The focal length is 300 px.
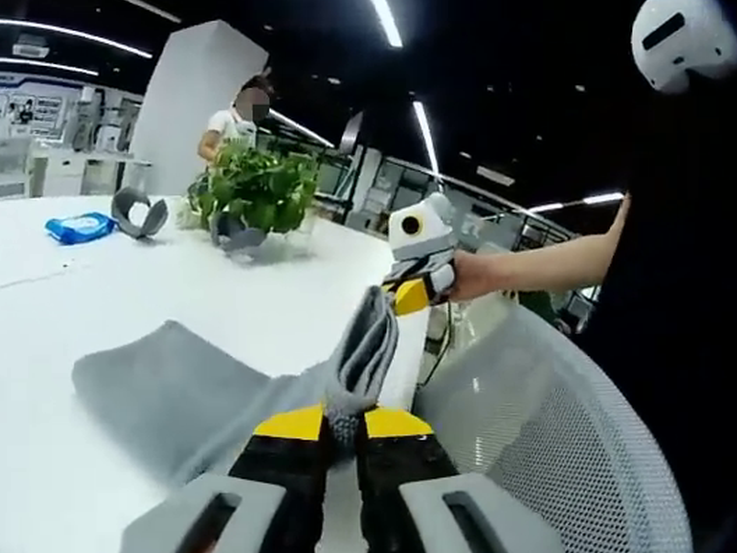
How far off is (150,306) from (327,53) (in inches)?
157.38

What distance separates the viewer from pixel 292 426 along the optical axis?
0.087 meters

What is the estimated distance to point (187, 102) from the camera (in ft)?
7.912

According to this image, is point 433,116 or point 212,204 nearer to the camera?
point 212,204

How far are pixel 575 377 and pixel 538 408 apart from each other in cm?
4.7

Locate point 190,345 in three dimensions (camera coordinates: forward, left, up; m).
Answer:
(0.319, 0.225, -0.089)

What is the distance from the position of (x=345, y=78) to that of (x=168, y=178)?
9.362 feet

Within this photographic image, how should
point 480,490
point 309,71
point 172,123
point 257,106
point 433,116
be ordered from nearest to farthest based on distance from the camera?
1. point 480,490
2. point 257,106
3. point 172,123
4. point 309,71
5. point 433,116

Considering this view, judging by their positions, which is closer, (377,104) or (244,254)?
(244,254)

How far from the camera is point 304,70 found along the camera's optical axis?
358.3cm

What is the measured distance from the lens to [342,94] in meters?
4.210

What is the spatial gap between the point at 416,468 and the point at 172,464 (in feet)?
0.729

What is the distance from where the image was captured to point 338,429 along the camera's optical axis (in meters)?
0.098

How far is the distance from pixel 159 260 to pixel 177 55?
375.8 centimetres

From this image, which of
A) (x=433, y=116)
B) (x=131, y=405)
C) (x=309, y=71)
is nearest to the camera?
(x=131, y=405)

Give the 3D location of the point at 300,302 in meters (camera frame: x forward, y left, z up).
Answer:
(0.581, 0.135, -0.052)

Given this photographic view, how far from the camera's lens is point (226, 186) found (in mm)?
690

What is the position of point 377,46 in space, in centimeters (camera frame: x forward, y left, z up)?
(266.3, -13.8, 264.8)

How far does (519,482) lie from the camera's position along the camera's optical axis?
0.185 metres

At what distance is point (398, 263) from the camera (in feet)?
1.323

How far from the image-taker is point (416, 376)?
0.460 m

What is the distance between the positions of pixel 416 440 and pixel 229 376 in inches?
11.44

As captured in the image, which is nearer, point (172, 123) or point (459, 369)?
point (459, 369)
